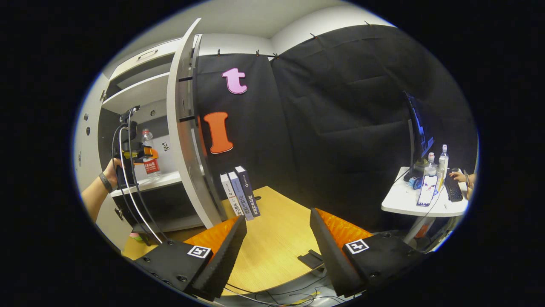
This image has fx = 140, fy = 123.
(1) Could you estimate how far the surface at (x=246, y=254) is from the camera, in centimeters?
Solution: Its depth is about 40 cm.
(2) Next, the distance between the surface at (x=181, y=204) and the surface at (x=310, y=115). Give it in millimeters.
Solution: 1141 mm
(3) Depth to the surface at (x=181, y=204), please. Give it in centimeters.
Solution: I'd estimate 69 cm.
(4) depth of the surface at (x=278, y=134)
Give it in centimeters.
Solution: I'd estimate 107 cm.
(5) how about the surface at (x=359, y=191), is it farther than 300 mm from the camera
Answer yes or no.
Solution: Yes
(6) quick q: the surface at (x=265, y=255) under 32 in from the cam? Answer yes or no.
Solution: Yes
